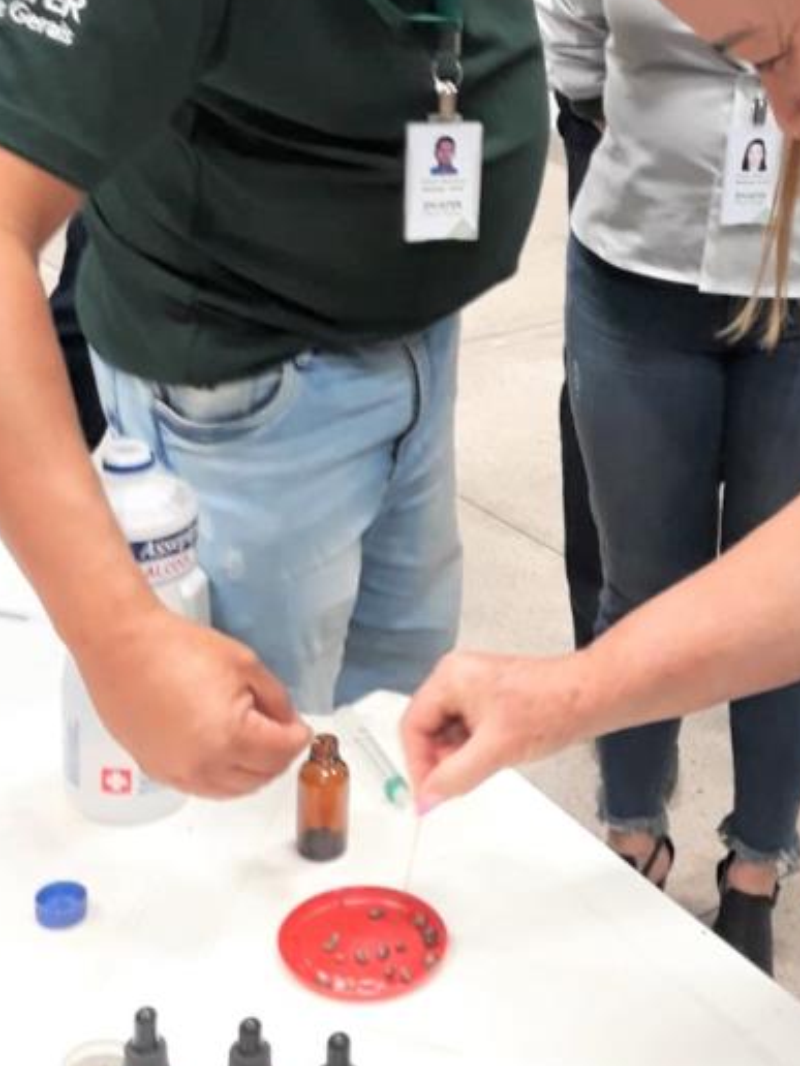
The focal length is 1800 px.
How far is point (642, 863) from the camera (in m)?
2.072
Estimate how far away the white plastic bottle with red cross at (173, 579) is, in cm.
115.9
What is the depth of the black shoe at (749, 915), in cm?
199.9
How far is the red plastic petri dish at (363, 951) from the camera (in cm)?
105.1
